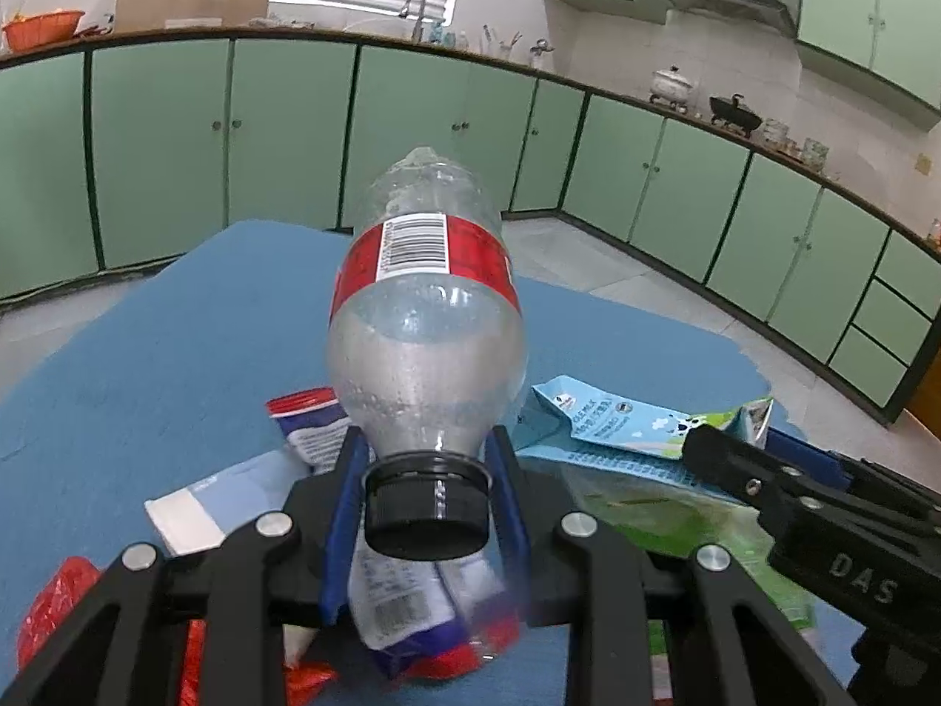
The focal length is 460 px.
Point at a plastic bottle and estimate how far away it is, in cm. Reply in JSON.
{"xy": [426, 347], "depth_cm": 11.0}
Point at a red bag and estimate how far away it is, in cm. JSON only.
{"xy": [76, 575], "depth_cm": 9.3}
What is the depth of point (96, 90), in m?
0.88
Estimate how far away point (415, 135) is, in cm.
163.0
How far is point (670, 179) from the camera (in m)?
1.87
